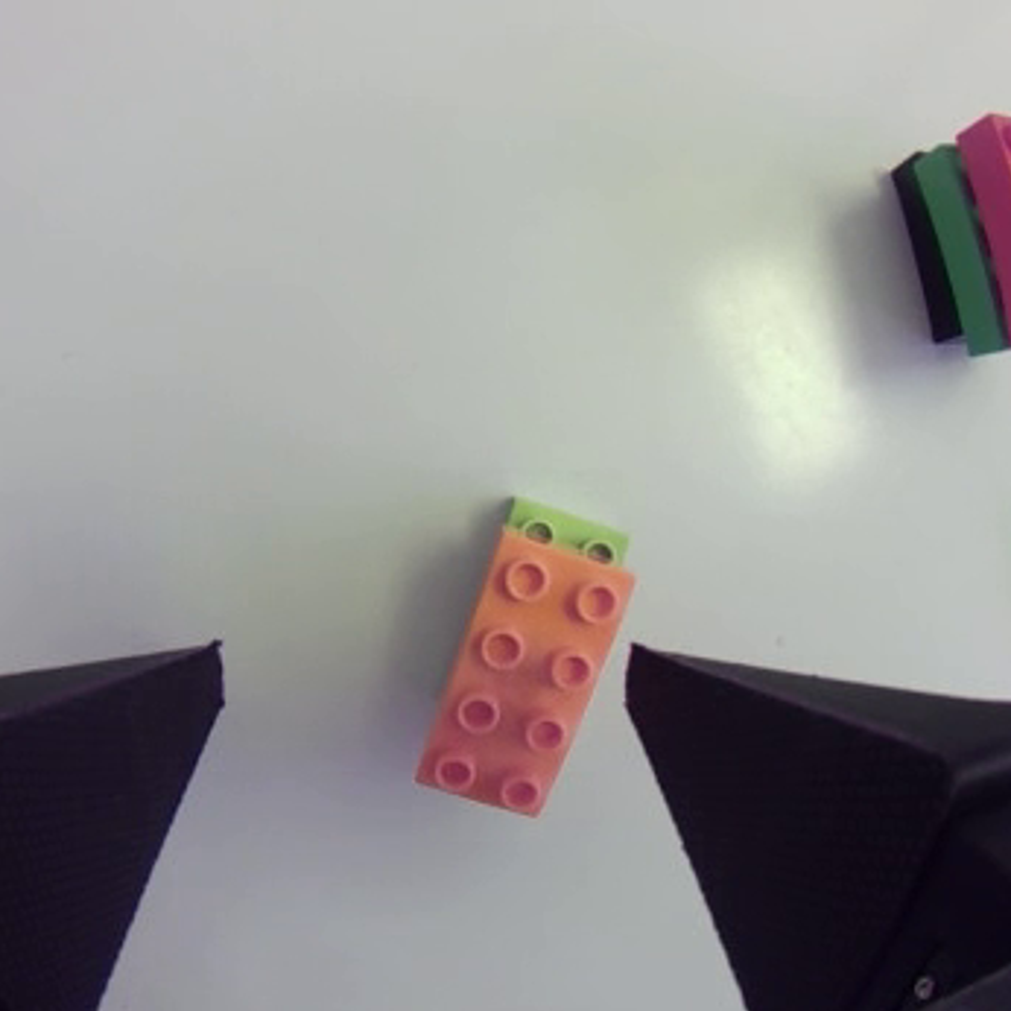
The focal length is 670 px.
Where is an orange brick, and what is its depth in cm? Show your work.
Location: (527, 667)
Opposite edges: (464, 637), (593, 684)
Size in the image = √((593 − 464)² + (684 − 637)²) = 137 px
Actual size ≈ 3.0 cm
Depth = focal length × actual size ÷ size in the image = 670 × 3.0 ÷ 137 = 14.7 cm
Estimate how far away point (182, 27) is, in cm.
18.9
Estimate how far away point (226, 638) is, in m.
0.190
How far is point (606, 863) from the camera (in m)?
0.183
